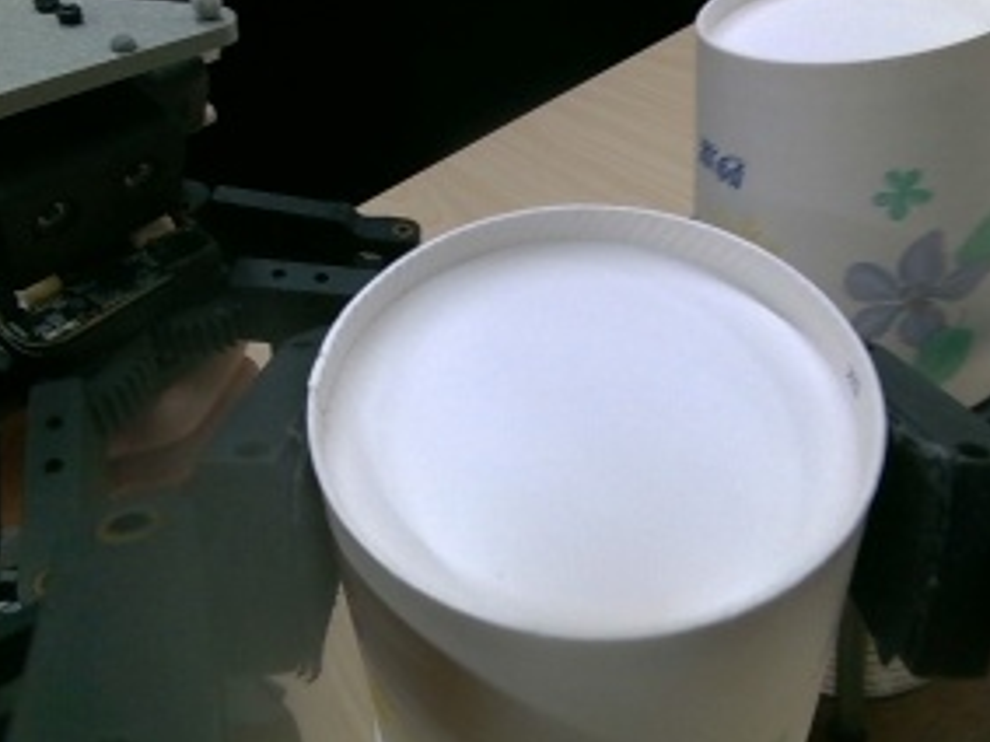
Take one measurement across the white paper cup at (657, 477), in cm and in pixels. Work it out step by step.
Physical size ≈ 4.8 cm
Endpoints: (320, 477), (876, 477)
Apparent size = 876 - 320 = 556 px
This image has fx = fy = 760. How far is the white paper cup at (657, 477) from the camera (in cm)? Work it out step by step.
Depth = focal length * physical size / apparent size = 760 * 4.8 / 556 = 6.6 cm
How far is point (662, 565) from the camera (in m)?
0.06
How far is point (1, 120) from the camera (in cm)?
14.0
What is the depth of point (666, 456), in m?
0.07
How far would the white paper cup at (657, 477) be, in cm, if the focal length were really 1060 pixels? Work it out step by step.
Depth = focal length * physical size / apparent size = 1060 * 4.8 / 556 = 9.2 cm
